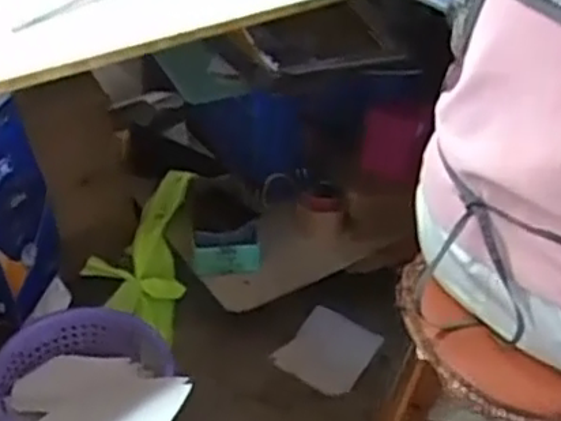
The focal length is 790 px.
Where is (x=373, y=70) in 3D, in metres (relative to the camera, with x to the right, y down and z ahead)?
(0.189, -0.284, 1.621)

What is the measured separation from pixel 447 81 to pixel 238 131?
88.9 cm

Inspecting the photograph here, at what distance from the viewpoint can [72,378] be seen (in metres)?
1.366

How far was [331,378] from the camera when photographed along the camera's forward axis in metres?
1.687

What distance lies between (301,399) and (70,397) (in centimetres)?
54.9

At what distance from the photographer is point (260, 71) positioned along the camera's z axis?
65.97 inches

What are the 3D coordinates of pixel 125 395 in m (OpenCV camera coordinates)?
(-0.248, 0.298, 1.269)

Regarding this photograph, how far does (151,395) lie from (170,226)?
0.569m

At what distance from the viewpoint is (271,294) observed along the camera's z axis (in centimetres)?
166.2

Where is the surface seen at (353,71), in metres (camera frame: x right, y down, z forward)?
(0.147, -0.281, 1.619)

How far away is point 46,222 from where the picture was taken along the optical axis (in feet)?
4.937

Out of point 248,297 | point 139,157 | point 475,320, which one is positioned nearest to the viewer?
point 475,320

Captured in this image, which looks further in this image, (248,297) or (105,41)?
(248,297)

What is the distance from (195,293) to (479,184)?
101.7 centimetres

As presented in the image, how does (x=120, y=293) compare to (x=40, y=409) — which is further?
(x=120, y=293)

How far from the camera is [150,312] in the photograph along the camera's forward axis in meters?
1.668

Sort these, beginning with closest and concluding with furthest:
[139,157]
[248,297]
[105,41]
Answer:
[105,41] < [248,297] < [139,157]

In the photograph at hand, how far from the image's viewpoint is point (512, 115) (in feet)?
2.514

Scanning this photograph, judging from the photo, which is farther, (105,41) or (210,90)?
(210,90)

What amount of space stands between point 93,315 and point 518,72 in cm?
93.2

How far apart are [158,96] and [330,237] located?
88.7cm

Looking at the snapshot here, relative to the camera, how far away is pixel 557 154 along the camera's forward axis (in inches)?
28.84

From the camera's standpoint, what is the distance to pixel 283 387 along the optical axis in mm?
1688
